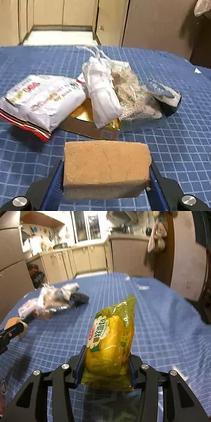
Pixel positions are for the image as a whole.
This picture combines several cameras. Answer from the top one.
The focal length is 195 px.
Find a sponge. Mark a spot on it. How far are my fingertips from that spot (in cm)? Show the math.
Where the fingertips would meet: pixel (104, 168), depth ≈ 13.1 cm
Sponge: pixel (105, 168), depth ≈ 9.9 cm
Forward = object depth - fingertip depth = 9.9 - 13.1 = -3.2 cm
Right of the fingertips ≈ 0.1 cm
Down from the fingertips ≈ -0.8 cm
Total distance = √(forward² + right² + down²) = √((-3.2)² + 0.1² + (-0.8)²) = 3.3 cm
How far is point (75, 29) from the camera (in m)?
2.371
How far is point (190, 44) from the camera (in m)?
1.155
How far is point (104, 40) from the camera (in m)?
1.590
